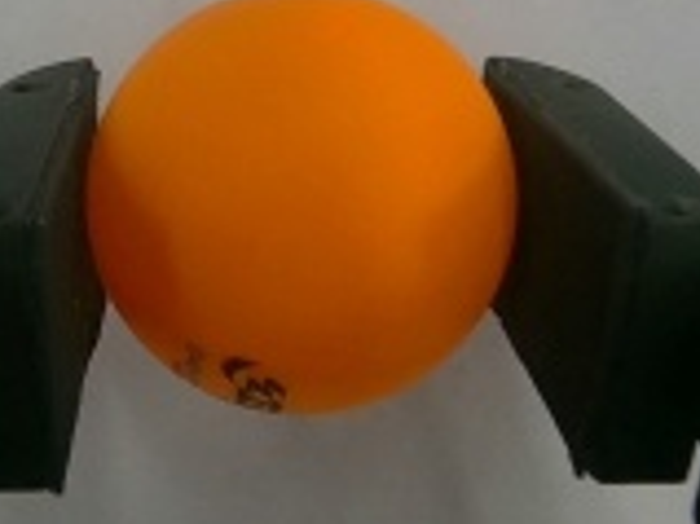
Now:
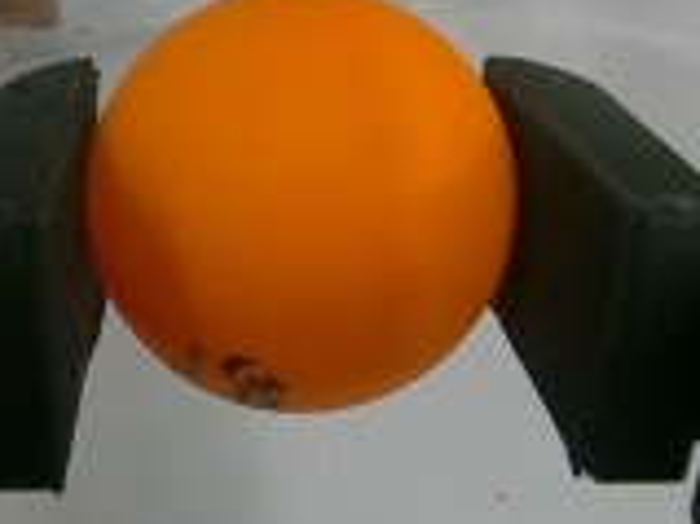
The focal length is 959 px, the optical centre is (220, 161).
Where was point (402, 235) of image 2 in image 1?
moved
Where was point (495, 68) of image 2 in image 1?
on the gripper
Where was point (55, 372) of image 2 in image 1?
on the gripper
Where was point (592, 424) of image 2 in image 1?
on the gripper
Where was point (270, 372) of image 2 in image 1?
on the gripper
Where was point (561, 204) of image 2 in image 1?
on the gripper
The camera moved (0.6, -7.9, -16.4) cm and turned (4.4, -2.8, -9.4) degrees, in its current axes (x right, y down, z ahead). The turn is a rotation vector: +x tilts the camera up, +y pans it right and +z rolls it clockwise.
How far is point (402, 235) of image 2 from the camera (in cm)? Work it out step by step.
Match in image 1: it moved, so can't triangulate
Depth ≈ 8.7 cm
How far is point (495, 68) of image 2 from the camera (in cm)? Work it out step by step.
Match in image 1: it moves with the camera, so can't triangulate
Depth ≈ 10.6 cm
